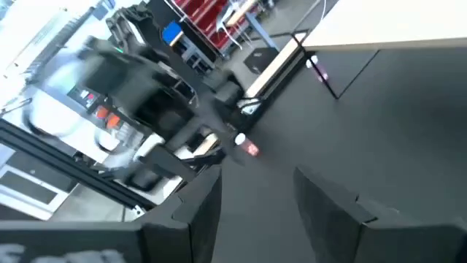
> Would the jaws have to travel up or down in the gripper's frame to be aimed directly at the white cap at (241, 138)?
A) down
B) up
A
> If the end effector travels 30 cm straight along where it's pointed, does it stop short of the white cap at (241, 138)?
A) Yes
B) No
A
